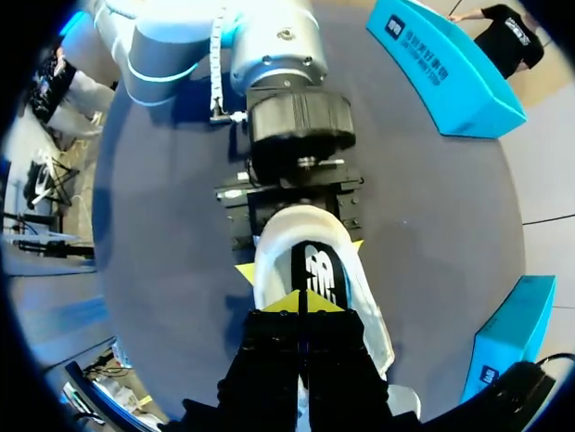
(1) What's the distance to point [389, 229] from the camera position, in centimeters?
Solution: About 22.2 centimetres
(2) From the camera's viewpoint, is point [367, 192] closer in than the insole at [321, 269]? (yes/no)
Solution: No
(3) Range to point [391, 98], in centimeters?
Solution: About 25.5 centimetres
